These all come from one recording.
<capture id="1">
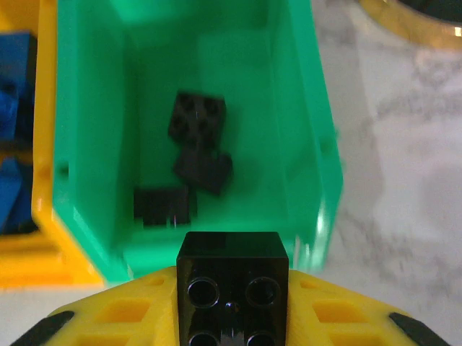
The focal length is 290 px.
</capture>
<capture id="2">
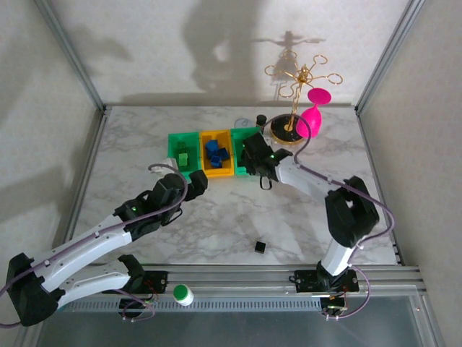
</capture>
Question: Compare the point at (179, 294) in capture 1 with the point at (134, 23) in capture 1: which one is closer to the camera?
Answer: the point at (179, 294) in capture 1

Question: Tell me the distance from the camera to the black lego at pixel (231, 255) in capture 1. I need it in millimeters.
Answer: about 79 mm

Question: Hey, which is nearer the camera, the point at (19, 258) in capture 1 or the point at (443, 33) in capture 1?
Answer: the point at (19, 258) in capture 1

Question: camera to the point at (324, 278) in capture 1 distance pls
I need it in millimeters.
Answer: about 181 mm

